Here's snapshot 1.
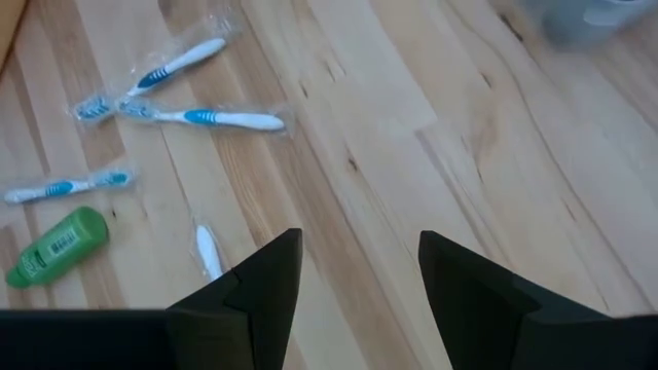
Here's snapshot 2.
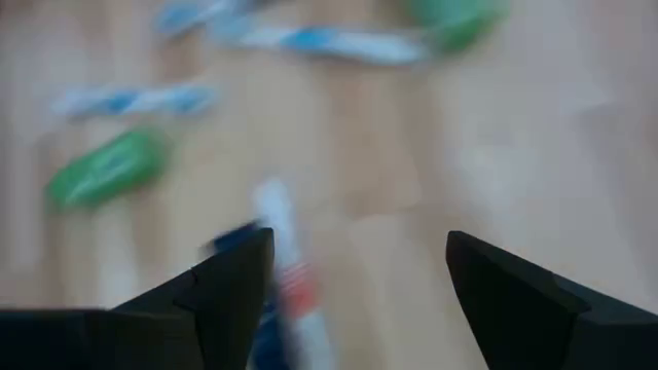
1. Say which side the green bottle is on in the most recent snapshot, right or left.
Left.
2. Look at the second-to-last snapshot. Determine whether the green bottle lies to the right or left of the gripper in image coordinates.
Left.
